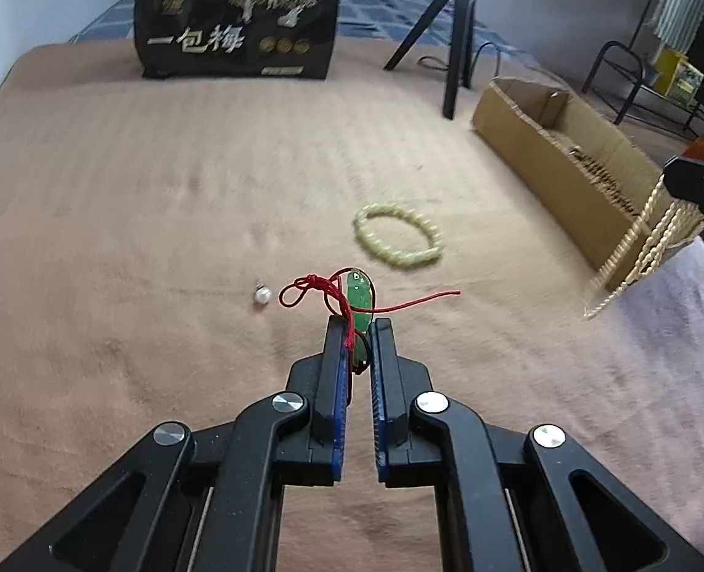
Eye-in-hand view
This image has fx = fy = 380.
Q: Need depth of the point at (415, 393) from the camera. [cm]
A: 9 centimeters
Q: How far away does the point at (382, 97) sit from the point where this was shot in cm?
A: 40 centimeters
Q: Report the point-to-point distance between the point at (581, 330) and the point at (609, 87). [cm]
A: 243 centimeters
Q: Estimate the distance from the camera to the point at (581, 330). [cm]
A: 25 centimeters
